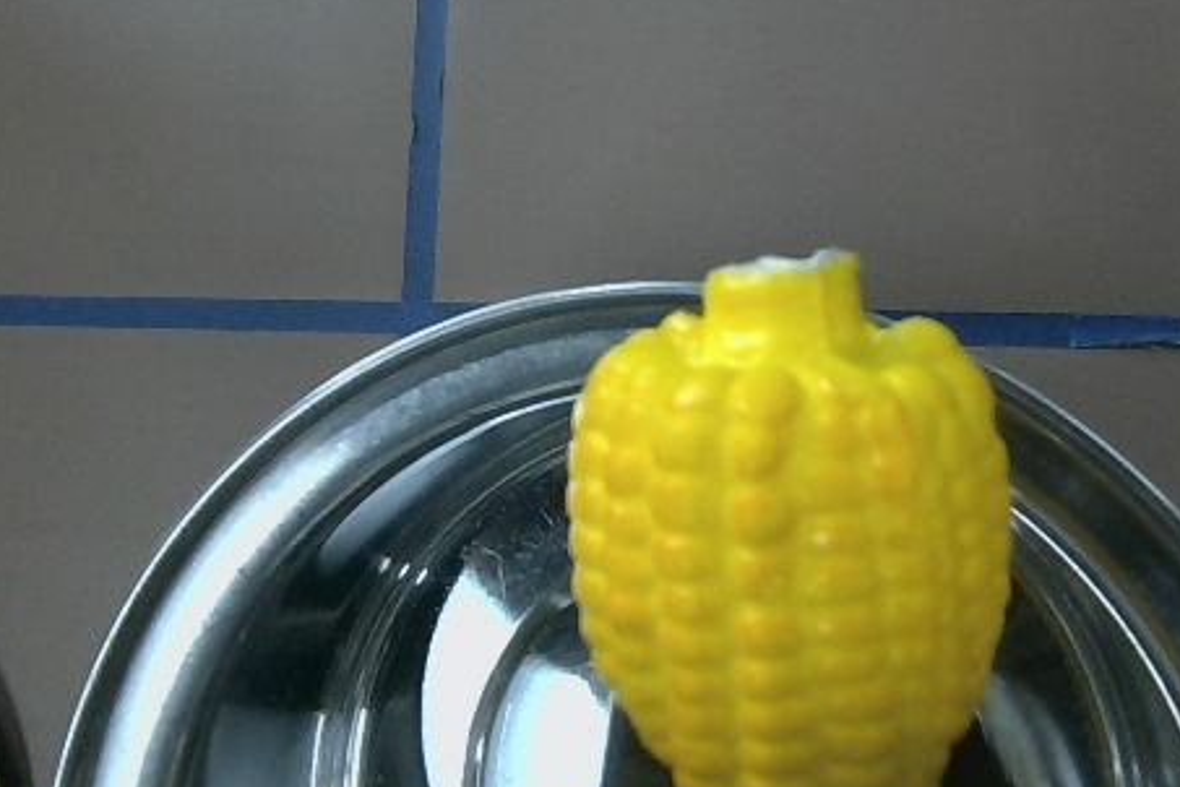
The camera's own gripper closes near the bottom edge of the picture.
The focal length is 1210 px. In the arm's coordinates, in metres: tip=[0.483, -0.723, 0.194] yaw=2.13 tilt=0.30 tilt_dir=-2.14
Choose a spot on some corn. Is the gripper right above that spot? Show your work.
Corn: at (787, 499)
Going straight down, the gripper lands at: (788, 754)
Gap right in the picture ≈ 0.004 m
Gap up in the picture ≈ 0.033 m
Picture right, in the arm's axes = (cos(yaw), sin(yaw)) = (cos(2.13), sin(2.13)) = (-0.531, 0.848)
Picture up, in the arm's axes = (-sin(yaw), cos(yaw)) = (-0.848, -0.531)
Move = gap right × picture right + gap up × picture up = 0.004 × (-0.531, 0.848) + 0.033 × (-0.848, -0.531) = (-0.030, -0.014) m
Goal = tip + move = (0.483, -0.723) + (-0.030, -0.014) = (0.453, -0.737) m
Length of the move = √((-0.030)² + (-0.014)²) = 0.033 m
Lined up (within 0.02 m)? 0.033 ≥ 0.02, so no
